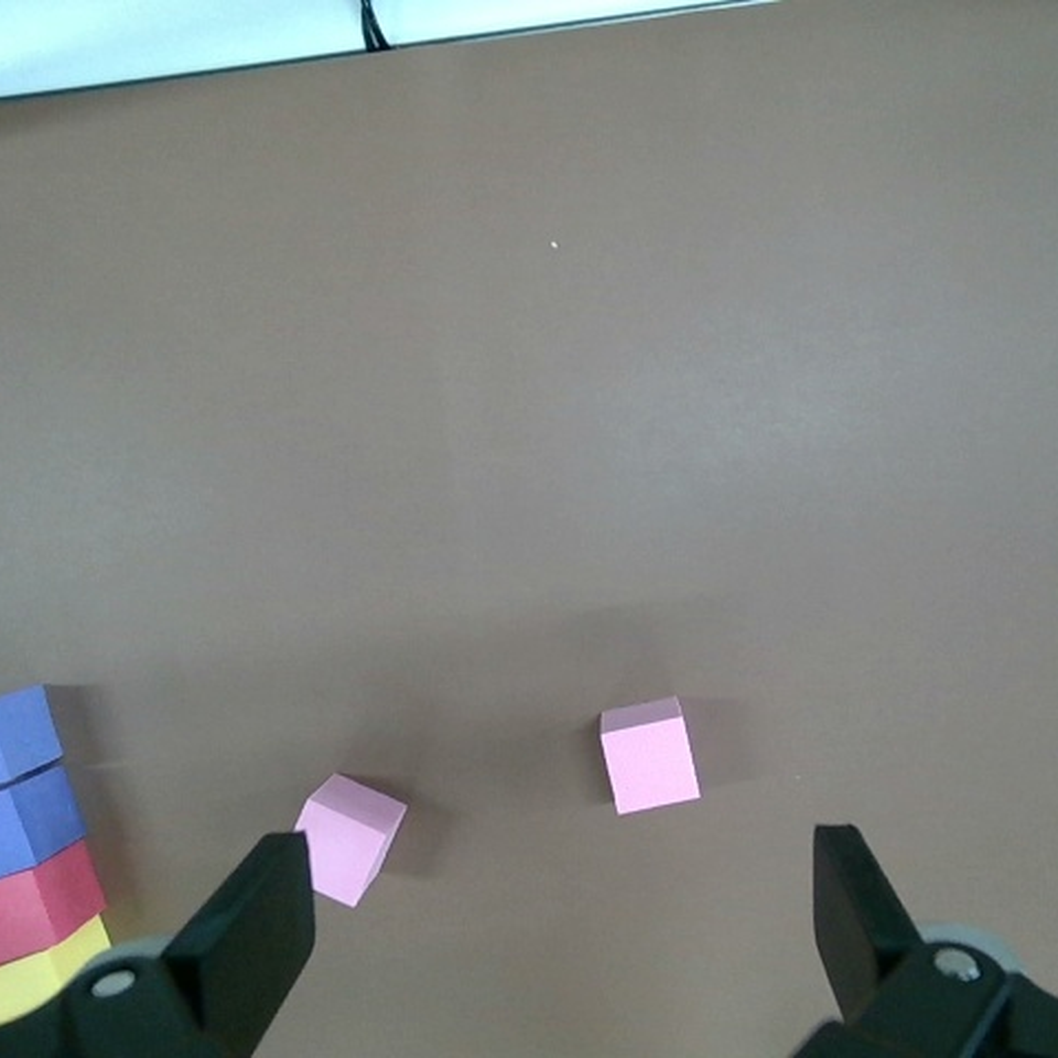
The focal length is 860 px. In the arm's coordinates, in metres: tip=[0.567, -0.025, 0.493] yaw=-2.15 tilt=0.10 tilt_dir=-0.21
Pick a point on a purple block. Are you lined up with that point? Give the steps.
Purple block: at (642, 737)
Where the gripper would land: (623, 592)
Error right in the image: about 0.013 m
Error up in the image: about -0.097 m
Image right, in the arm's axes = (cos(yaw), sin(yaw)) = (cos(-2.15), sin(-2.15)) = (-0.547, -0.837)
Image up, in the arm's axes = (-sin(yaw), cos(yaw)) = (0.837, -0.547)
Move = error right * image right + error up * image up = 0.013 * (-0.547, -0.837) + (-0.097) * (0.837, -0.547) = (-0.088, 0.042) m
New position = tip + move = (0.567, -0.025) + (-0.088, 0.042) = (0.479, 0.017) m
Distance to move = sqrt((-0.088)^2 + 0.042^2) = 0.098 m
Lined up (within 0.02 m)? 0.098 >= 0.02, so no
